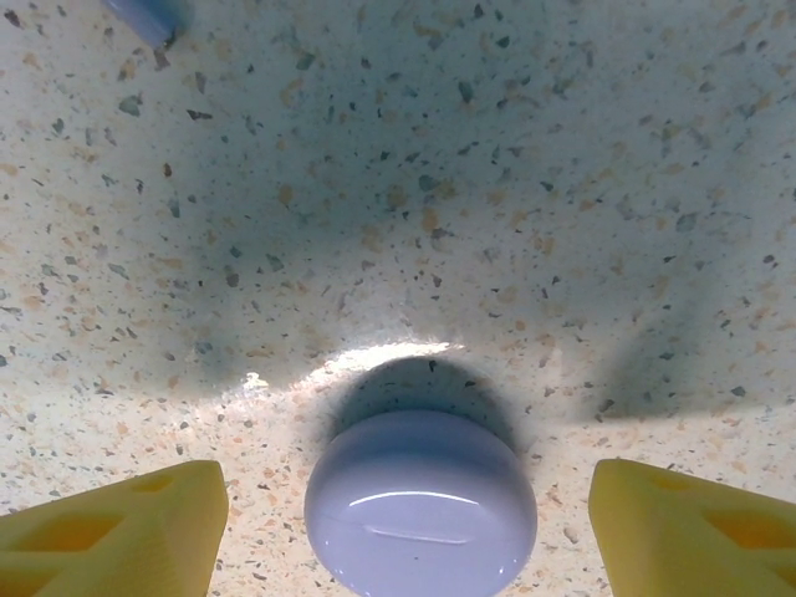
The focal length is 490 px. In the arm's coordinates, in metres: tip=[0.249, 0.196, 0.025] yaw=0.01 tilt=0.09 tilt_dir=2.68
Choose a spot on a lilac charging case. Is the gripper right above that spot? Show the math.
Lilac charging case: at (421, 504)
Going straight down, the gripper lands at: (407, 484)
Offset right in the picture ≈ 0.003 m
Offset up in the picture ≈ 0.001 m
Picture right, in the arm's axes = (cos(yaw), sin(yaw)) = (cos(0.01), sin(0.01)) = (1.000, 0.010)
Picture up, in the arm's axes = (-sin(yaw), cos(yaw)) = (-0.010, 1.000)
Move = offset right × picture right + offset up × picture up = 0.003 × (1.000, 0.010) + 0.001 × (-0.010, 1.000) = (0.003, 0.001) m
Target = tip + move = (0.249, 0.196) + (0.003, 0.001) = (0.252, 0.197) m
Length of the move = √(0.003² + 0.001²) = 0.003 m
Lined up (within 0.02 m)? 0.003 < 0.02, so yes
